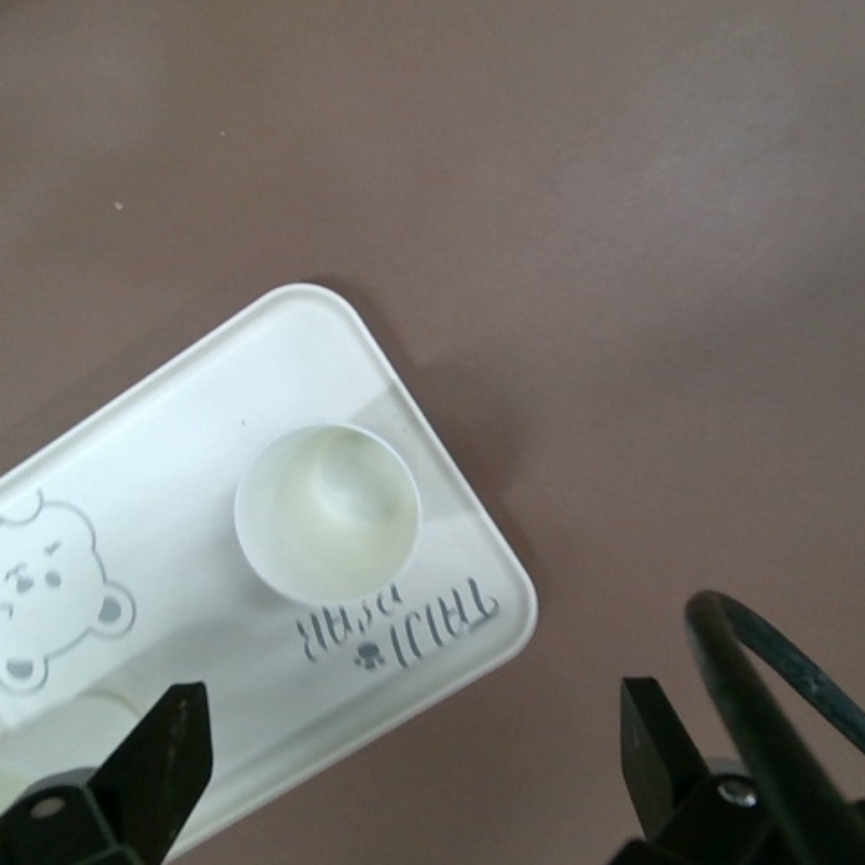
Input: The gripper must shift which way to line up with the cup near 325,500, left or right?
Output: left
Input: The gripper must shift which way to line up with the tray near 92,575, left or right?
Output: left
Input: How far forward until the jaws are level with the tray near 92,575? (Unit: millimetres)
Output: 206 millimetres
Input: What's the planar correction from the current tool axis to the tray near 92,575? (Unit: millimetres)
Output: left by 184 millimetres, down by 39 millimetres
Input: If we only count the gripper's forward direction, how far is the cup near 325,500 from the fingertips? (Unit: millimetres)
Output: 200 millimetres
